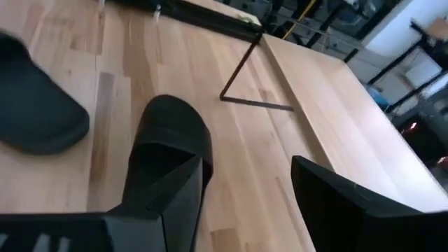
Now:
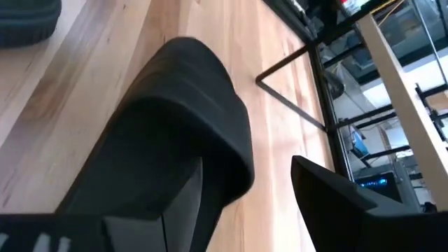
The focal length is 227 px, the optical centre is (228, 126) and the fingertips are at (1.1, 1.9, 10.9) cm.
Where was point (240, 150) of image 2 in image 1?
[207, 160]
